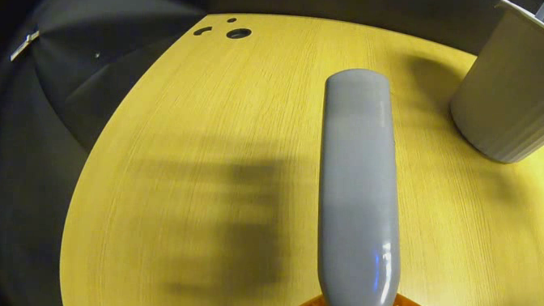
Are the camera and the spot at column 383, row 26 less than 1300 millimetres apart?

yes

From this vantage point, how far off is the white ribbed garbage bin in mm?

198

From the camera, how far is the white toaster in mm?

white toaster not found

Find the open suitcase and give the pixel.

open suitcase not visible

How far apart are the desktop @ column 209, row 148 and the spot at column 512, row 223 in real space, point to point in mm?

428

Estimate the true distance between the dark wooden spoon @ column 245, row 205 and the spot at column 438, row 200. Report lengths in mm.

not in this picture

